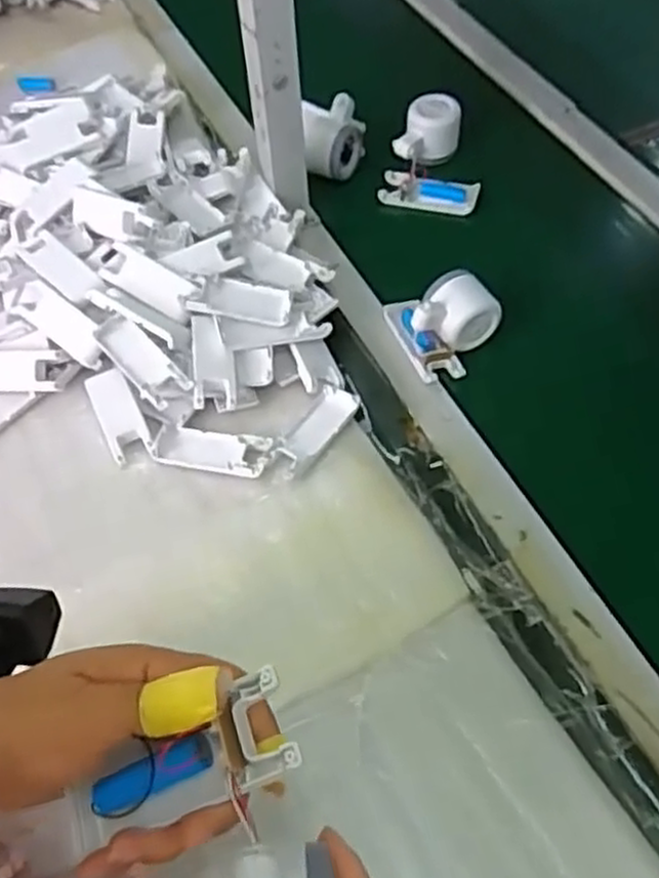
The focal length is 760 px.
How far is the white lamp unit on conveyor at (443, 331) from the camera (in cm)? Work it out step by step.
Edges: (407, 354), (499, 301)
True size ≈ 9.9 cm
Apparent size = √((499 − 407)² + (354 − 301)²) = 106 px
Distance = focal length × true size ÷ apparent size = 760 × 9.9 ÷ 106 = 71.0 cm
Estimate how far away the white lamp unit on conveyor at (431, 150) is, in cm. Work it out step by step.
Edges: (431, 93), (431, 215)
True size ≈ 13.4 cm
Apparent size = 215 − 93 = 122 px
Distance = focal length × true size ÷ apparent size = 760 × 13.4 ÷ 122 = 83.5 cm
